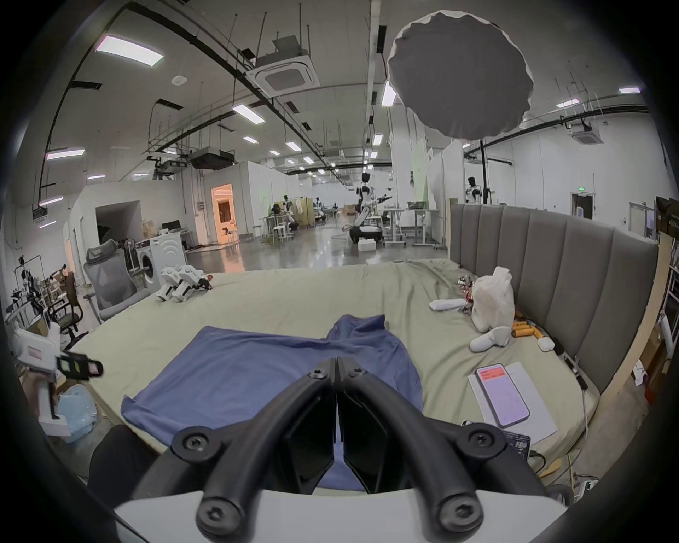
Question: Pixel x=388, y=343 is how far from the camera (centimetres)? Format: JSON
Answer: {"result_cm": 49.8}

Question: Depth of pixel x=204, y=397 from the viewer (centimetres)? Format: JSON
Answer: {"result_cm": 32.8}

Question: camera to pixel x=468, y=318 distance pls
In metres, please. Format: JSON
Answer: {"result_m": 0.557}

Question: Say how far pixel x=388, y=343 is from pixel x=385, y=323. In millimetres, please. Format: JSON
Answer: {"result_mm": 105}

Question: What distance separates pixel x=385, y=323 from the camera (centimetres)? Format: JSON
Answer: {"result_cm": 59.9}

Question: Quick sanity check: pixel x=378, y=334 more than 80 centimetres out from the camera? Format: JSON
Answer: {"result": false}

